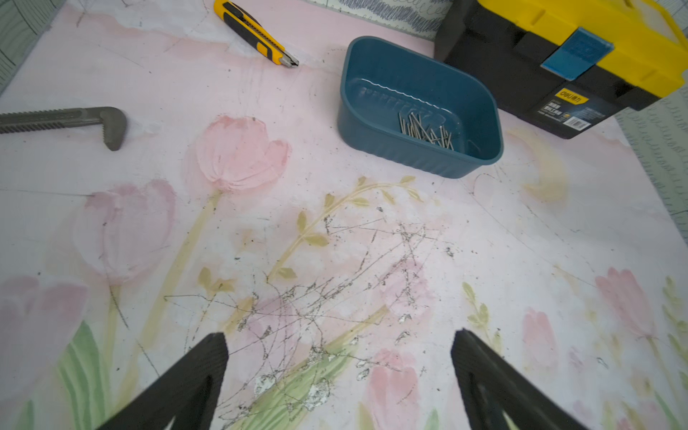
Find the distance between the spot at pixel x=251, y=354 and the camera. about 23.0 centimetres
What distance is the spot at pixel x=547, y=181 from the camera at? about 44.4 centimetres
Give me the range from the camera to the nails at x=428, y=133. about 40.1 centimetres
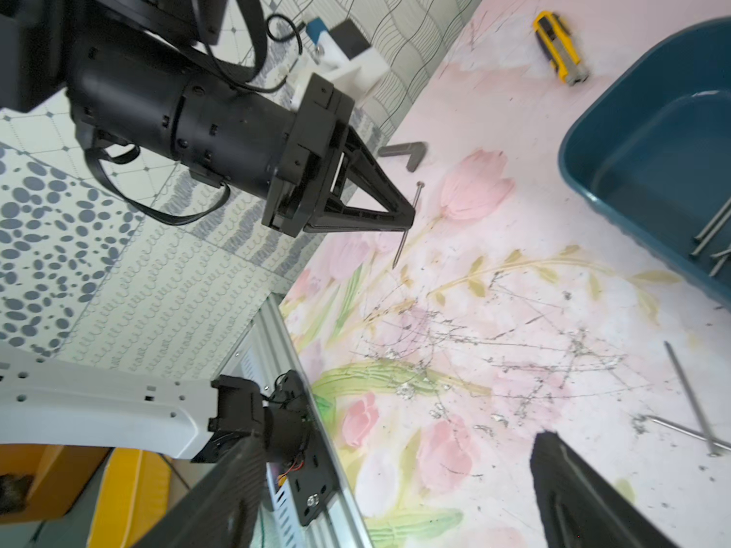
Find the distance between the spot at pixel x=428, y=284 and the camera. about 42.7 centimetres
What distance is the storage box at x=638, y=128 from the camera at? about 29.3 centimetres
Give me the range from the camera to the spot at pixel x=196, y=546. about 7.0 centimetres
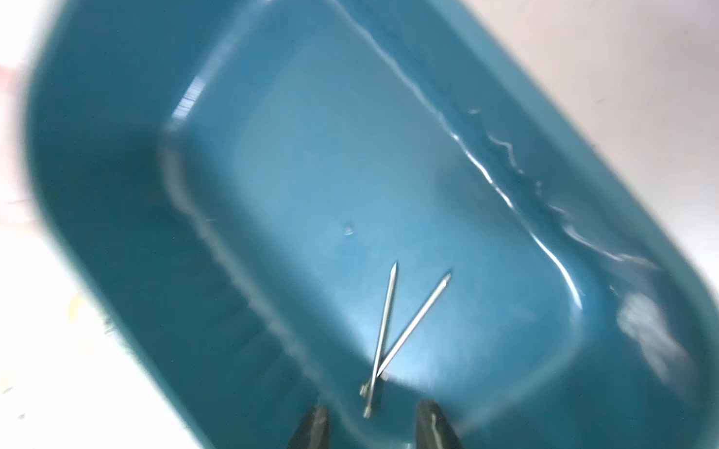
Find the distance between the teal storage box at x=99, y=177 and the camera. about 16.0 centimetres
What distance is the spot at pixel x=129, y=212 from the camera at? about 16.6 centimetres
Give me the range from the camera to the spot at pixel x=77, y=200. about 15.0 centimetres
